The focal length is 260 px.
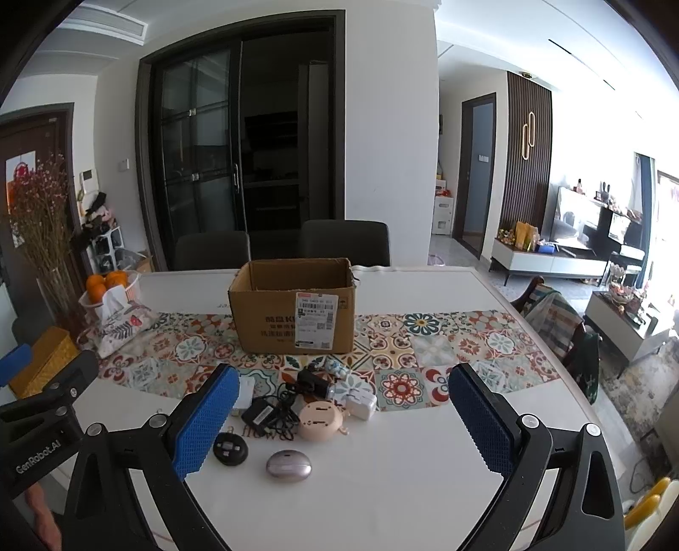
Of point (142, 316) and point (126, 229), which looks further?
point (126, 229)

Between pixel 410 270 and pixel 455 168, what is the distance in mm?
3367

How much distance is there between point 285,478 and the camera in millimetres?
281

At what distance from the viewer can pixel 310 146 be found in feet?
5.32

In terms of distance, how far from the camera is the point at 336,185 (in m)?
1.56

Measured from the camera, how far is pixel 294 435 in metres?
0.36

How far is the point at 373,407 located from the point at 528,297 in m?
0.68

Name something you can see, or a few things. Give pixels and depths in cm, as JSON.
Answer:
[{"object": "plain brown cardboard box", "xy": [272, 331], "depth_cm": 49.2}, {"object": "white table", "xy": [403, 488], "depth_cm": 28.2}]

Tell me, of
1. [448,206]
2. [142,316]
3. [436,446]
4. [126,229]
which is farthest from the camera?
[448,206]

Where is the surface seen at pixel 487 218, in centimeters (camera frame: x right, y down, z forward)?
(171.4, -86.6, 268.1)

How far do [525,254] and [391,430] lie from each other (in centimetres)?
261.5

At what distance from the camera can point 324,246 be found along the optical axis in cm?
106.1

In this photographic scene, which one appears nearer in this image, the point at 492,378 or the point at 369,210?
the point at 492,378

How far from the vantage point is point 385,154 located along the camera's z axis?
4.811ft

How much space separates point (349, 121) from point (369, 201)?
53.8 centimetres

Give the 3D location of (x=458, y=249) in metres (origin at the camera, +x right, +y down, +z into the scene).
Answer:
(1.596, -0.594, 3.347)

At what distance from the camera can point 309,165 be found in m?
1.69

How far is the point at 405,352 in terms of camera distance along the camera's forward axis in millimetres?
537
